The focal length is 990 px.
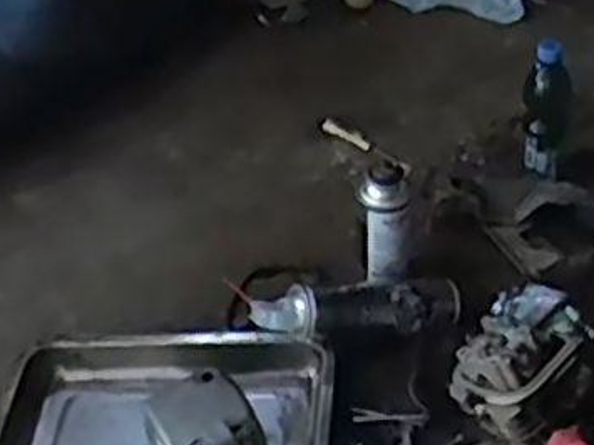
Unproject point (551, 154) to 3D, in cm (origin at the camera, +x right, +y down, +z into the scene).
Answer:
(34.6, -9.3, 132.2)

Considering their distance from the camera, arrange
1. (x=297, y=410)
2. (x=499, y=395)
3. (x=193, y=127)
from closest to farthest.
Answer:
(x=499, y=395) → (x=297, y=410) → (x=193, y=127)

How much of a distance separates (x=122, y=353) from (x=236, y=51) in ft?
2.364

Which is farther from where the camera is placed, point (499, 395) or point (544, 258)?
point (544, 258)

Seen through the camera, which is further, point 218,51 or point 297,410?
point 218,51

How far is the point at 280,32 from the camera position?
178.8cm

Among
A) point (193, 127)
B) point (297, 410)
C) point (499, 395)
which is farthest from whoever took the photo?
point (193, 127)

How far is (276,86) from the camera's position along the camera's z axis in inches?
65.96

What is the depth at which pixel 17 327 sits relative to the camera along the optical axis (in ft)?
4.281

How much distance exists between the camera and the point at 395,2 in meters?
1.859

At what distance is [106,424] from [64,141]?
1.885 feet

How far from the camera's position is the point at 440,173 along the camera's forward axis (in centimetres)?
141.5

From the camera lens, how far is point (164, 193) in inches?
59.98

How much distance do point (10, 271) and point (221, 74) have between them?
0.518 metres

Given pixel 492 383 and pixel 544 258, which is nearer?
pixel 492 383

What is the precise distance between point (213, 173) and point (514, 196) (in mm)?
462

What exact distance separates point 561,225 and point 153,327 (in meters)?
0.527

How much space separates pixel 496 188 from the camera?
1328 mm

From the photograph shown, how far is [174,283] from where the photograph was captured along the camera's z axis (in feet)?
4.347

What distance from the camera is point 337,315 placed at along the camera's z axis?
1123mm

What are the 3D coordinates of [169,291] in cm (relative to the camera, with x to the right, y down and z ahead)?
(-15.4, 8.8, 131.2)

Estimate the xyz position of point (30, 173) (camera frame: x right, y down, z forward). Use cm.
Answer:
(-37.5, -7.1, 154.8)

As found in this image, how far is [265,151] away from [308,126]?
0.076 meters
